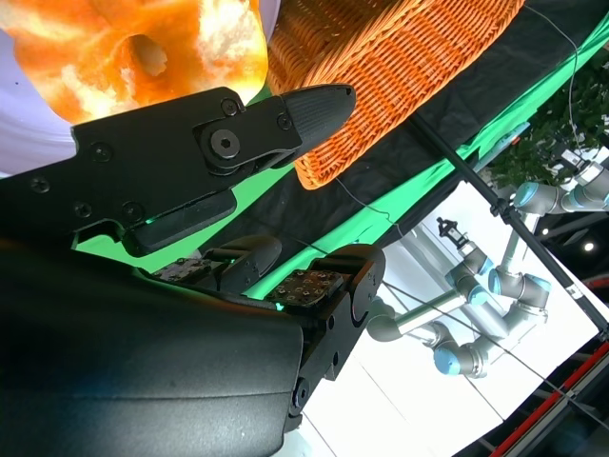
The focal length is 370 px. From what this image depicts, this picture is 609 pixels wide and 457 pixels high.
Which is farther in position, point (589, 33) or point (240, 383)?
point (589, 33)

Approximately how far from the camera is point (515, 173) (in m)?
3.286

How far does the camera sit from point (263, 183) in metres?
0.479

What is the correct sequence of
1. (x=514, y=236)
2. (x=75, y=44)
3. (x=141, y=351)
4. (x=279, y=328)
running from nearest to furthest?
(x=141, y=351), (x=279, y=328), (x=75, y=44), (x=514, y=236)

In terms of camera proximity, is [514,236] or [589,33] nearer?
[589,33]

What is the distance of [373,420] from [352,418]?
11.4 centimetres

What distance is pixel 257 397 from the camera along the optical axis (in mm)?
67

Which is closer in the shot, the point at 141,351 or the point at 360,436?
the point at 141,351

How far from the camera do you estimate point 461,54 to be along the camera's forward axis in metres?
0.378

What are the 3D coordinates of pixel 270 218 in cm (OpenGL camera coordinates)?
(-9.0, 2.0, -81.7)

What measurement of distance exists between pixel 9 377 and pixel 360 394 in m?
2.203

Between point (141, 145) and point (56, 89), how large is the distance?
11.0cm

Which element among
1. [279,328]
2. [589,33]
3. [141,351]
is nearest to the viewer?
[141,351]

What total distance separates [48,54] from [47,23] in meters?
0.012

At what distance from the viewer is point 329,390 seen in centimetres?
203.5

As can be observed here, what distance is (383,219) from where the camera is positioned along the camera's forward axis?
37.20 inches

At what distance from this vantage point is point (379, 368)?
2.054 m

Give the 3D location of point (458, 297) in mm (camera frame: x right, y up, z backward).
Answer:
(601, -287, -1508)

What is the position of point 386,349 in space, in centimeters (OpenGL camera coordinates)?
(42.2, -68.6, -206.6)

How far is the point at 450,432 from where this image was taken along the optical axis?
1.961m

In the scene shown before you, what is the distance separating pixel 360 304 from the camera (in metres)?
0.120

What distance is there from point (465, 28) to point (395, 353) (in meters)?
1.940

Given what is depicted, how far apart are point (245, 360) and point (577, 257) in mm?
4229
